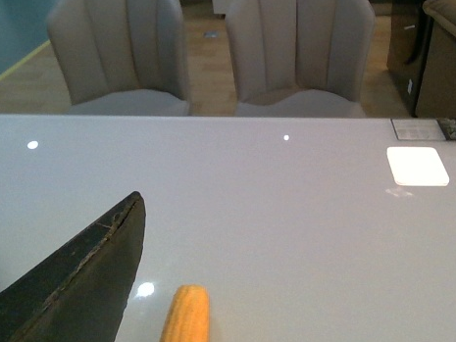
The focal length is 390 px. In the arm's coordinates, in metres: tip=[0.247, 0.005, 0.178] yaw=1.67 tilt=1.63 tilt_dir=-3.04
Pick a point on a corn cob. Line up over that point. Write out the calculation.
Corn cob: at (185, 319)
Spot straight below the gripper: below the image
Gap right in the image ≈ -0.101 m
Gap up in the image ≈ 0.169 m
Image right, in the arm's axes = (cos(yaw), sin(yaw)) = (cos(1.67), sin(1.67)) = (-0.099, 0.995)
Image up, in the arm's axes = (-sin(yaw), cos(yaw)) = (-0.995, -0.099)
Move = gap right × image right + gap up × image up = -0.101 × (-0.099, 0.995) + 0.169 × (-0.995, -0.099) = (-0.158, -0.117) m
New position = tip + move = (0.247, 0.005) + (-0.158, -0.117) = (0.089, -0.112) m
Length of the move = √((-0.158)² + (-0.117)²) = 0.197 m
Already lined up (within 0.02 m)? 0.197 ≥ 0.02, so no
